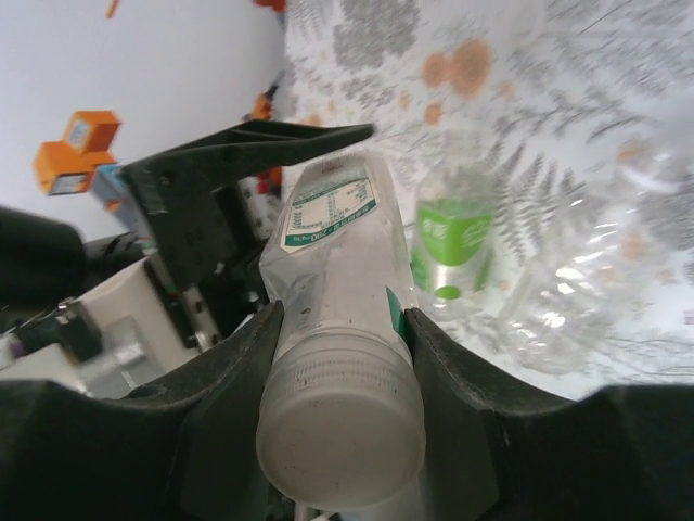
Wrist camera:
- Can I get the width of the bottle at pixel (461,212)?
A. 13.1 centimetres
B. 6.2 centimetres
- B
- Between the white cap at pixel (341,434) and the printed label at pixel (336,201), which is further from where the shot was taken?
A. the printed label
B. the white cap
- A
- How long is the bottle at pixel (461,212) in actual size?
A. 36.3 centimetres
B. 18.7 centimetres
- B
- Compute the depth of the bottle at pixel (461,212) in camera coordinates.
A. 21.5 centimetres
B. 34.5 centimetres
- B
